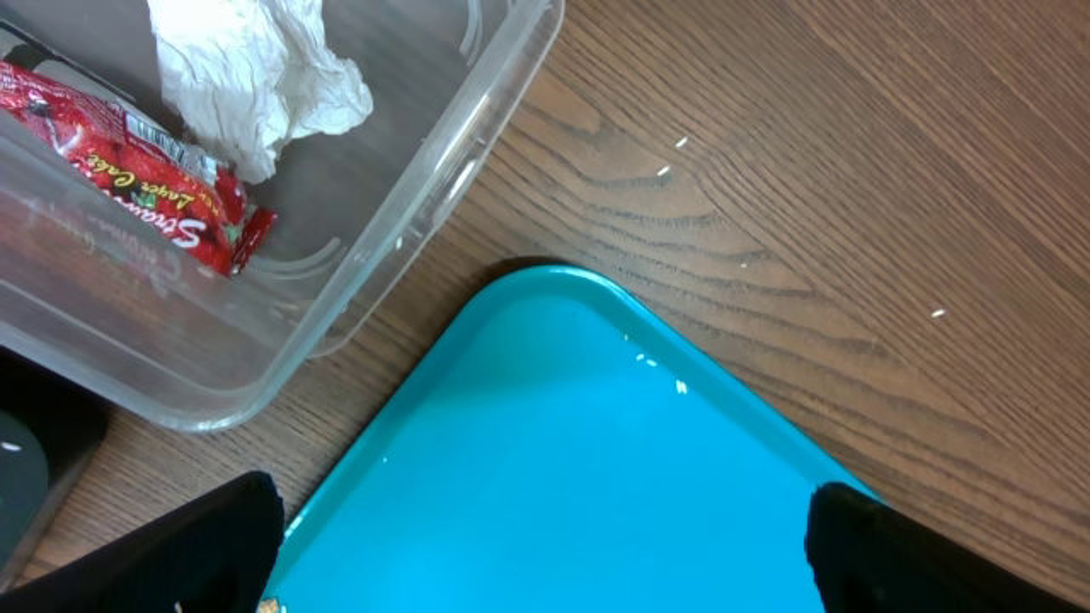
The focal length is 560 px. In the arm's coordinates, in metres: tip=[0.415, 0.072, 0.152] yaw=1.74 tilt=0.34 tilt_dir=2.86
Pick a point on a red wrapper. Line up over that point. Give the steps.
Red wrapper: at (157, 172)
Spot straight below the gripper: (491, 333)
Offset right in the image ≈ -0.117 m
Offset up in the image ≈ 0.065 m
Image right, in the arm's axes = (cos(yaw), sin(yaw)) = (cos(1.74), sin(1.74)) = (-0.168, 0.986)
Image up, in the arm's axes = (-sin(yaw), cos(yaw)) = (-0.986, -0.168)
Move = offset right × image right + offset up × image up = -0.117 × (-0.168, 0.986) + 0.065 × (-0.986, -0.168) = (-0.044, -0.126) m
Target = tip + move = (0.415, 0.072) + (-0.044, -0.126) = (0.371, -0.054) m
Distance to move = √((-0.044)² + (-0.126)²) = 0.133 m
Lined up already (within 0.02 m)? 0.133 ≥ 0.02, so no
